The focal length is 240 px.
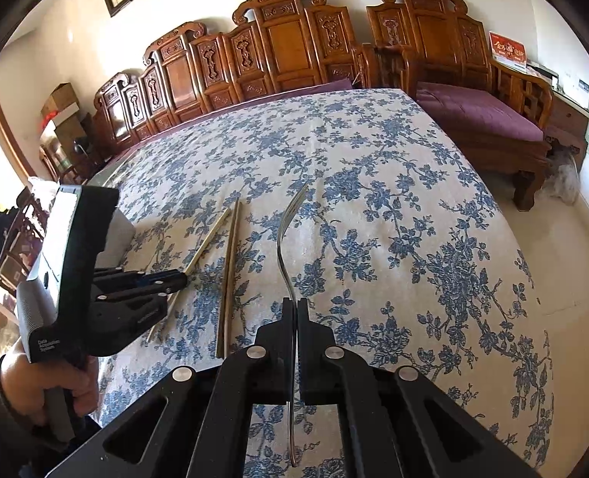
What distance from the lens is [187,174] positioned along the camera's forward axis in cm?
41.6

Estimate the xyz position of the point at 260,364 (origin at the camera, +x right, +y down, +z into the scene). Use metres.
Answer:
(-0.012, 0.044, 0.075)

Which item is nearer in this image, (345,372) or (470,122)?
(345,372)

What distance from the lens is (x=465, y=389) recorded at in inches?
4.39

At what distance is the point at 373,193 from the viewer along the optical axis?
0.865 ft

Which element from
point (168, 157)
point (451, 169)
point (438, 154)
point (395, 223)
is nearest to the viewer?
point (395, 223)

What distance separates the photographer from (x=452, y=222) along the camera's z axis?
0.210 meters

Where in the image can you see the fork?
[288, 215]

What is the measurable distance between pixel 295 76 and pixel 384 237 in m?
1.216

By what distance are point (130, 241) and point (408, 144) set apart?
48.0 cm

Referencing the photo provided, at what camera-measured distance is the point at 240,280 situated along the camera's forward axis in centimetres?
22.6

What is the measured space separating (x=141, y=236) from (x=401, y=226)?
14.70 inches

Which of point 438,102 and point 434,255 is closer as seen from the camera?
point 434,255

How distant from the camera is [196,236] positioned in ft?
0.942

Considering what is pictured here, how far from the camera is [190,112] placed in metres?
1.258

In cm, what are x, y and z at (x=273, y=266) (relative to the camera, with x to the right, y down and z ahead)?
(-2.1, 2.6, 22.8)

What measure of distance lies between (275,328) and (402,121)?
0.443 meters

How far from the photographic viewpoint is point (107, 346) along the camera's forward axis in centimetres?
10.0
